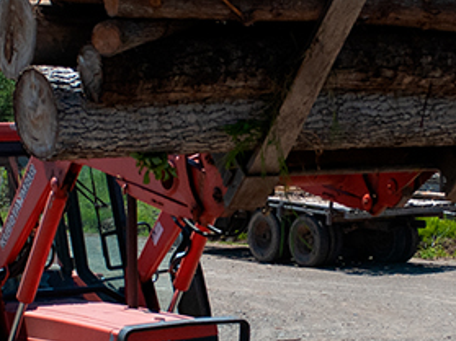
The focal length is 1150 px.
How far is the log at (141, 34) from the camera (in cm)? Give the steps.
Edges: (98, 52), (193, 20)
Physical size ≈ 34.1 cm
Size in the image = sqrt((193 - 98)^2 + (52 - 20)^2) = 100 px
Distance = focal length * physical size / size in the image = 1150 * 34.1 / 100 = 392.1 cm
